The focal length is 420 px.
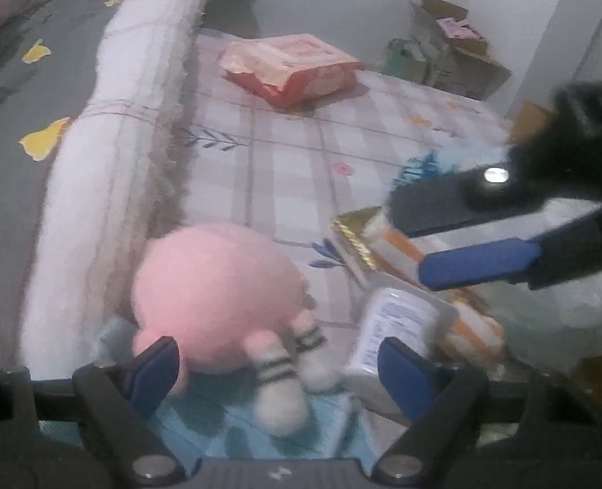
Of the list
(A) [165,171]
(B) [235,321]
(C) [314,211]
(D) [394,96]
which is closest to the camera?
(B) [235,321]

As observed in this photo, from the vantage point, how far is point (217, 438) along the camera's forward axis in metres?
0.199

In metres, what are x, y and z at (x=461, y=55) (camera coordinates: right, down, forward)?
(0.700, -0.815, 1.580)

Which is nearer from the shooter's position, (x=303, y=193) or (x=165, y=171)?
(x=165, y=171)

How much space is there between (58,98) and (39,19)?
1.102 ft

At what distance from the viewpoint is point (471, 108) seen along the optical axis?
0.681 metres

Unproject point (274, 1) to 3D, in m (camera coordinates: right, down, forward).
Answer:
(-0.114, -1.139, 1.722)

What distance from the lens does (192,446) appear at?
0.192 metres

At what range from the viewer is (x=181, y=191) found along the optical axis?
335mm

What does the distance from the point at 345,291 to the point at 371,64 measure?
76.39 inches

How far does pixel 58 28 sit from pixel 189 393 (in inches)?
21.07

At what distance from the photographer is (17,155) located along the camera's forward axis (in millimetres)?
243

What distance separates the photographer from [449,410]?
0.258ft

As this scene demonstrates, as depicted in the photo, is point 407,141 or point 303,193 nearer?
point 303,193

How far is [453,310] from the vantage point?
0.252 metres

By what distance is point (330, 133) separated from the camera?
1.564ft

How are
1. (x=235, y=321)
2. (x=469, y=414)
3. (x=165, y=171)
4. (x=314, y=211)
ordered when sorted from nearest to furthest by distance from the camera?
(x=469, y=414)
(x=235, y=321)
(x=165, y=171)
(x=314, y=211)

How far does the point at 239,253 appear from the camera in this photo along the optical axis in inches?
8.20

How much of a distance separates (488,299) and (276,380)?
15.9 centimetres

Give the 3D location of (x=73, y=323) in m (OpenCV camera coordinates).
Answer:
(-0.107, 0.037, 0.173)

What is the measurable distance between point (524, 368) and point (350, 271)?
166 mm

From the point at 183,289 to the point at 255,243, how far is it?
50mm

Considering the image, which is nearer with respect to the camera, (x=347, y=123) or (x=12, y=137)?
(x=12, y=137)
